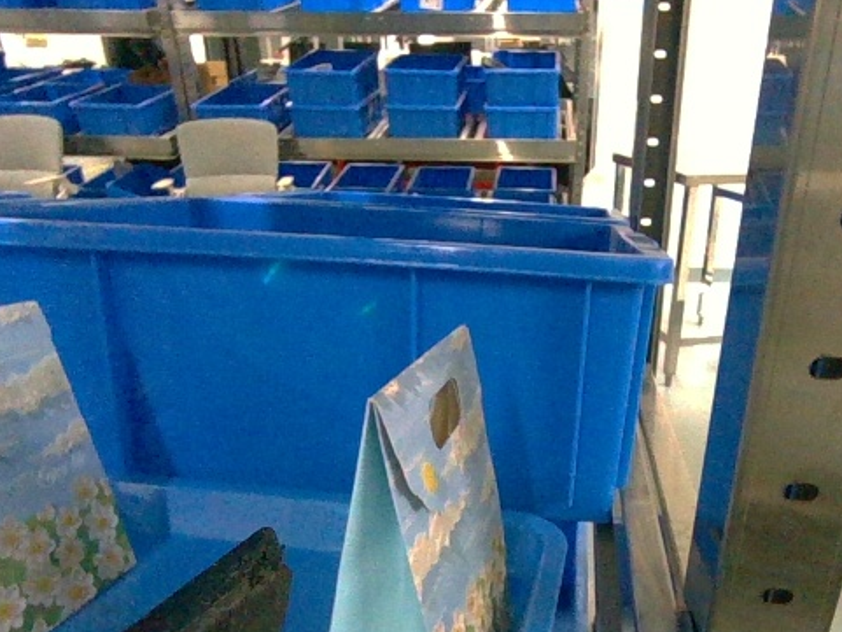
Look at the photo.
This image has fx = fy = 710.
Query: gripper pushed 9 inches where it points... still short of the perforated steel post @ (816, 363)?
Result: nope
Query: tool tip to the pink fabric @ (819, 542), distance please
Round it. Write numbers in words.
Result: not visible
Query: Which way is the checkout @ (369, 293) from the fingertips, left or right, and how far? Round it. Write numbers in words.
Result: not in frame
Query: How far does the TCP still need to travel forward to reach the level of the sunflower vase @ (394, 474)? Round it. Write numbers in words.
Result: no sunflower vase in this image
